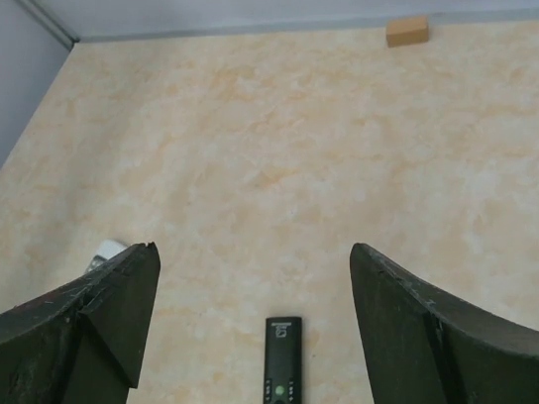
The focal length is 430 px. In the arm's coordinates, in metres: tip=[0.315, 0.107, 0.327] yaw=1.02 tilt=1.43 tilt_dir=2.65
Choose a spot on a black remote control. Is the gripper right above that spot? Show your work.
Black remote control: pixel (283, 328)
Spot straight below the gripper: (384, 379)
Offset right in the image ≈ -0.093 m
Offset up in the image ≈ 0.052 m
Image right, in the arm's axes = (cos(yaw), sin(yaw)) = (cos(1.02), sin(1.02)) = (0.523, 0.852)
Image up, in the arm's axes = (-sin(yaw), cos(yaw)) = (-0.852, 0.523)
Move = offset right * image right + offset up * image up = -0.093 * (0.523, 0.852) + 0.052 * (-0.852, 0.523) = (-0.093, -0.052) m
Target = tip + move = (0.315, 0.107) + (-0.093, -0.052) = (0.222, 0.055) m
Distance to move = sqrt((-0.093)^2 + (-0.052)^2) = 0.107 m
Lined up (within 0.02 m)? 0.107 >= 0.02, so no
